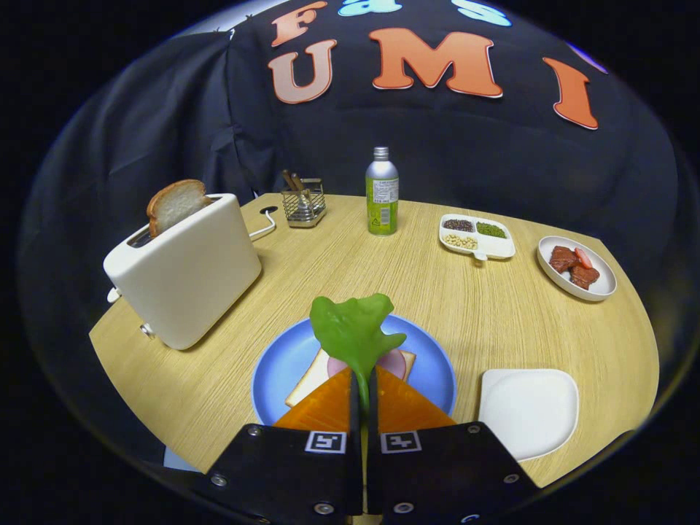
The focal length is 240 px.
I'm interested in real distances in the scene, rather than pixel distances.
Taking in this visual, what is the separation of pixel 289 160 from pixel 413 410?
1024 millimetres

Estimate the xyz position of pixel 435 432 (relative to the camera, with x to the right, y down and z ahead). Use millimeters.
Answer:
(29, 68, 59)

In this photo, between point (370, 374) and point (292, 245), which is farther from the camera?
point (292, 245)

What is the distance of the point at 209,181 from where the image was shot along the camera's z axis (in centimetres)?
86.9

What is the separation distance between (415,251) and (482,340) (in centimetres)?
23.2

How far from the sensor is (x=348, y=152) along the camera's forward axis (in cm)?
73.4

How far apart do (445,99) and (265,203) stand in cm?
65.9

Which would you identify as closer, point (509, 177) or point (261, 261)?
point (261, 261)

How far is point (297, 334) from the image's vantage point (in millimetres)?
257

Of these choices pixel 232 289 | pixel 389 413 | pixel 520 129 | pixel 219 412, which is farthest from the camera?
pixel 520 129

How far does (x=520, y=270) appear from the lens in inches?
14.10

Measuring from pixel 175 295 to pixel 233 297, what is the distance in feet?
0.35

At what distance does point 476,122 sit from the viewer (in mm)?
472

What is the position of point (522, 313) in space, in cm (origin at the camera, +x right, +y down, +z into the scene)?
(25.0, 8.4, 27.4)

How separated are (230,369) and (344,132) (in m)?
0.80

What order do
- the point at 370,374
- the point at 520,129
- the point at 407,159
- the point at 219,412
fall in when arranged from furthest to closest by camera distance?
the point at 407,159 → the point at 520,129 → the point at 219,412 → the point at 370,374

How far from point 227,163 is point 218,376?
40.42 inches

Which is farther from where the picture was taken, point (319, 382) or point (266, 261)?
point (266, 261)

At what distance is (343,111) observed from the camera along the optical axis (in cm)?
63.3

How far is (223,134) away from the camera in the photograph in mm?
805

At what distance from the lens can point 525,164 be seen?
0.47 meters

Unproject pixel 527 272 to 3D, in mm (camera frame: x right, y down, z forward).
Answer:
(323, 17, 350)

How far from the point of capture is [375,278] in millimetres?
377
